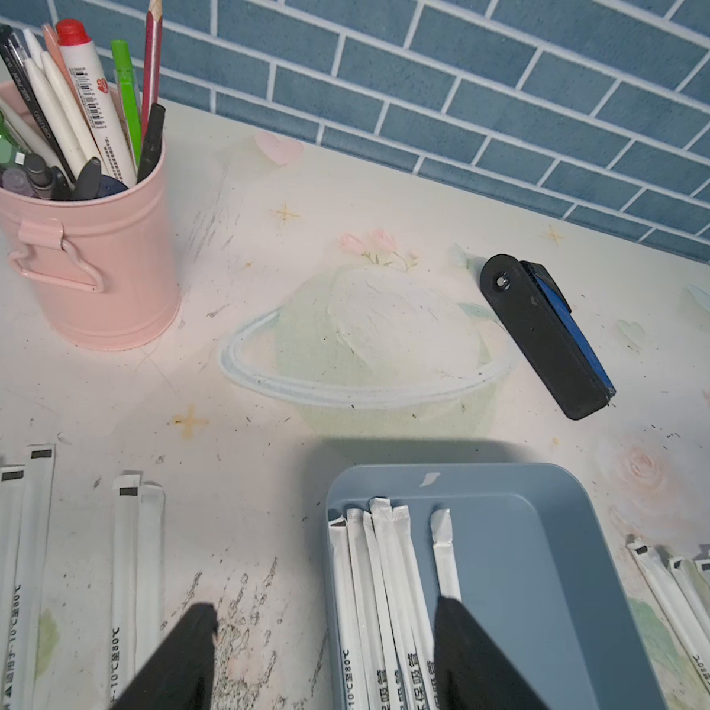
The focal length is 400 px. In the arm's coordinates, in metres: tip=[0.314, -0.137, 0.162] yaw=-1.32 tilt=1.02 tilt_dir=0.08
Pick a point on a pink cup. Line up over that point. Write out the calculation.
Pink cup: pixel (93, 252)
Going straight down, the gripper lands at: (248, 617)
Gap right in the image ≈ -0.104 m
Gap up in the image ≈ 0.154 m
Image right, in the arm's axes = (cos(yaw), sin(yaw)) = (cos(-1.32), sin(-1.32)) = (0.248, -0.969)
Image up, in the arm's axes = (-sin(yaw), cos(yaw)) = (0.969, 0.248)
Move = gap right * image right + gap up * image up = -0.104 * (0.248, -0.969) + 0.154 * (0.969, 0.248) = (0.123, 0.139) m
Target = tip + move = (0.314, -0.137) + (0.123, 0.139) = (0.437, 0.002) m
Length of the move = sqrt(0.123^2 + 0.139^2) = 0.186 m
Lined up before moving (within 0.02 m)? 0.186 >= 0.02, so no
